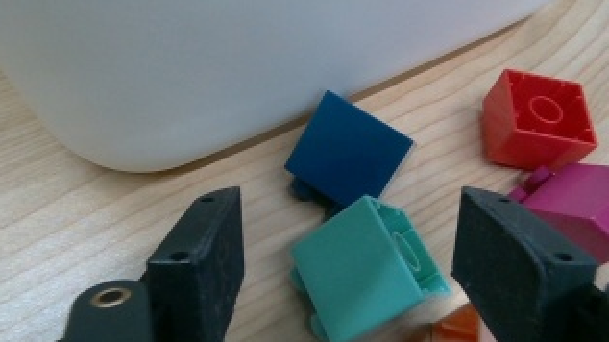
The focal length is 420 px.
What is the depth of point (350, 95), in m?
0.157
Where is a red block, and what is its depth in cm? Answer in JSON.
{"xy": [538, 118], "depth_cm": 15.1}
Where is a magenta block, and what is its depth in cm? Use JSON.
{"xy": [598, 204], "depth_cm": 12.4}
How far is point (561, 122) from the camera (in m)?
0.161
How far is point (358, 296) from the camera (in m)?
0.110
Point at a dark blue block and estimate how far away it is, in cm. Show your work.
Position in the image: (348, 146)
Opposite edges: (302, 133), (386, 183)
Span in pixels = √((386 − 302)² + (183 − 133)²) = 98 px
Real span ≈ 3.1 cm
Distance from the camera = focal length × real span / span in pixels = 420 × 3.1 / 98 = 13.3 cm
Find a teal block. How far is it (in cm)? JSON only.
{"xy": [364, 269], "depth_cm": 11.0}
